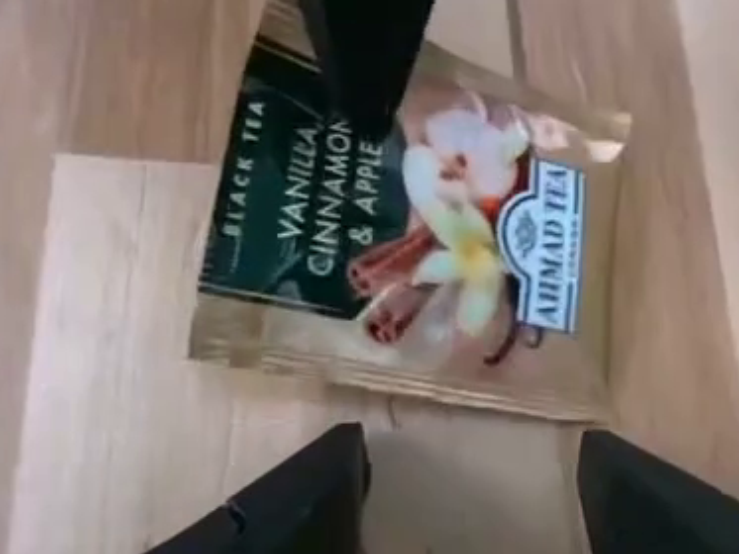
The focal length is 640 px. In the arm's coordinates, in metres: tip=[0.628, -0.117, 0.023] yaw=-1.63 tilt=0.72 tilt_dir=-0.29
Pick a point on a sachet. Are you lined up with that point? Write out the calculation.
Sachet: pixel (460, 307)
Spot straight below the gripper: (482, 463)
Offset right in the image ≈ -0.005 m
Offset up in the image ≈ 0.027 m
Image right, in the arm's axes = (cos(yaw), sin(yaw)) = (cos(-1.63), sin(-1.63)) = (-0.059, -0.998)
Image up, in the arm's axes = (-sin(yaw), cos(yaw)) = (0.998, -0.059)
Move = offset right * image right + offset up * image up = -0.005 * (-0.059, -0.998) + 0.027 * (0.998, -0.059) = (0.027, 0.003) m
Target = tip + move = (0.628, -0.117) + (0.027, 0.003) = (0.655, -0.114) m
Length of the move = sqrt(0.027^2 + 0.003^2) = 0.027 m
Lined up (within 0.02 m)? 0.027 >= 0.02, so no
